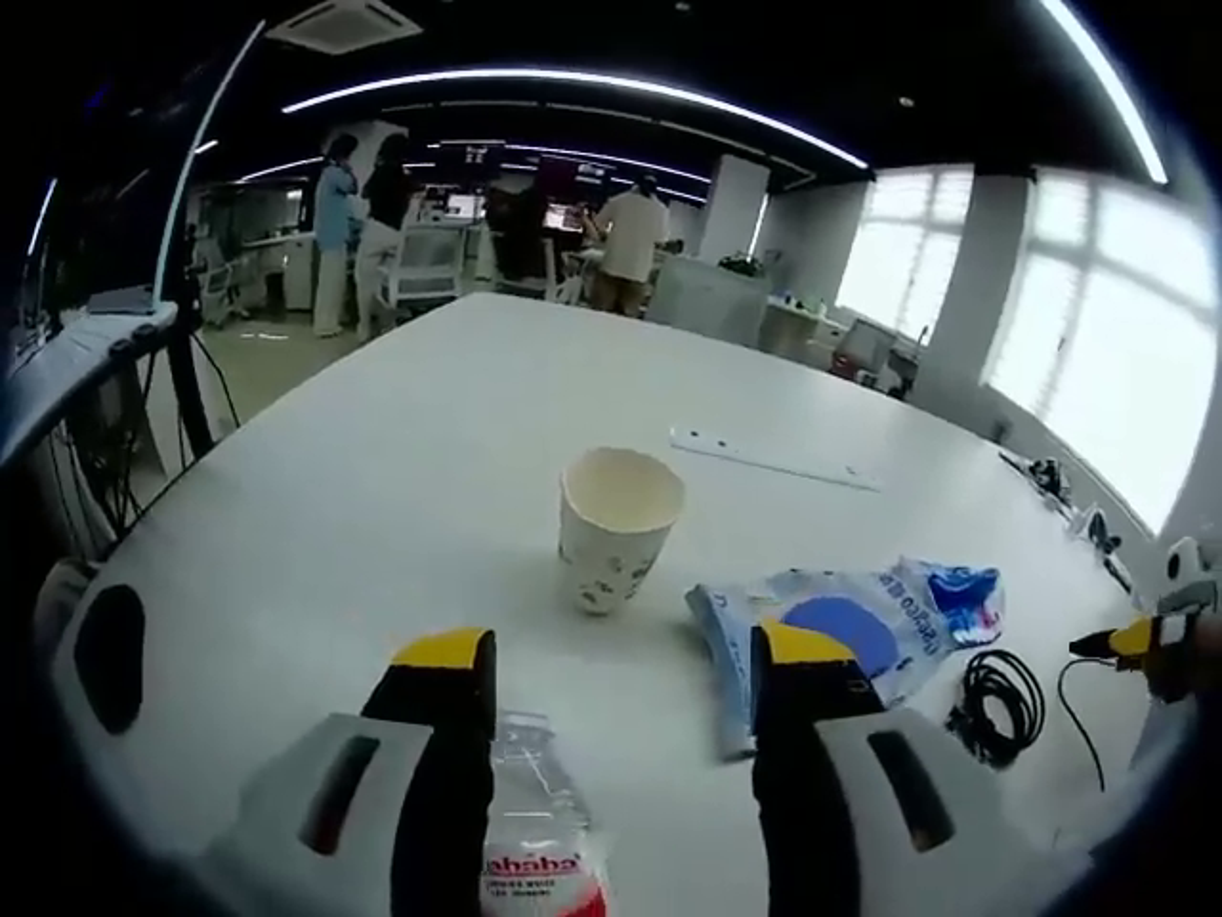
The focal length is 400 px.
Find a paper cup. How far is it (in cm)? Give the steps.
Location: (621, 497)
Edges: (569, 598), (641, 452)
Span in the image = √((641 - 569)² + (598 - 452)²) = 163 px
Actual span ≈ 9.4 cm
Depth = focal length · actual span / span in the image = 400 · 9.4 / 163 = 23.1 cm
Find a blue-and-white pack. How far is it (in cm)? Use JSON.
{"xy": [905, 616], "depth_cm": 24.6}
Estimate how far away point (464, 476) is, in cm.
30.8
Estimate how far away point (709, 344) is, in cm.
90.1
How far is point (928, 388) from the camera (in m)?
2.407
